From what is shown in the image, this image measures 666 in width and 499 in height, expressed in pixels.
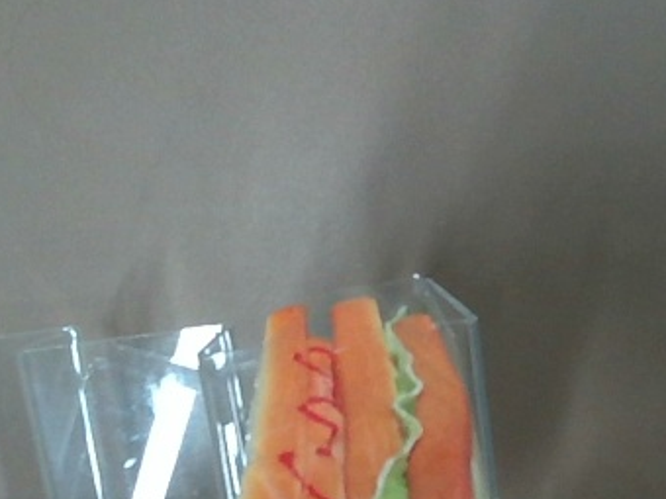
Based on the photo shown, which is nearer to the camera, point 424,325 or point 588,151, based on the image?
point 424,325

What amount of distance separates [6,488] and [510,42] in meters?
0.323

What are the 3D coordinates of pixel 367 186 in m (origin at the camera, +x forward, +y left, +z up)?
(0.357, -0.017, 0.028)

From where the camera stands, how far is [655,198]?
348 millimetres

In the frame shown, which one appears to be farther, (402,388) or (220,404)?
(220,404)

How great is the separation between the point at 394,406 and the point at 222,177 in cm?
22.0

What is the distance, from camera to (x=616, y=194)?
0.349m

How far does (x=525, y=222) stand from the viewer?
353mm

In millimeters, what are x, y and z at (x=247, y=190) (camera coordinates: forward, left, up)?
(360, 39, 26)

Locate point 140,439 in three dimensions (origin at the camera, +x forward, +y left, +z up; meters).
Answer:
(0.368, 0.094, -0.093)

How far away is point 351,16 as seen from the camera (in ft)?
1.162

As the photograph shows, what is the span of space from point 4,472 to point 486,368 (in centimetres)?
24.2

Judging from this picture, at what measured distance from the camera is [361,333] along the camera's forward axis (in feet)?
0.622

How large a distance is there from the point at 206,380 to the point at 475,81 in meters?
0.189

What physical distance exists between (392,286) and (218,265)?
3.26 inches

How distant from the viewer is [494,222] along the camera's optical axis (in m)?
0.354

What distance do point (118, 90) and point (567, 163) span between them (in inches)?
8.23

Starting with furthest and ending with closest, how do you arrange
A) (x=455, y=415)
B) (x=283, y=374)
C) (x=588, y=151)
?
(x=588, y=151)
(x=283, y=374)
(x=455, y=415)

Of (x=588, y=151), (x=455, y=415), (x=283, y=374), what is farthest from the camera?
(x=588, y=151)

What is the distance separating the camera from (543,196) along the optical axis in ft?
1.153

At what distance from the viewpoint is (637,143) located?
347 millimetres

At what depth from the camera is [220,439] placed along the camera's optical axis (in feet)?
1.199
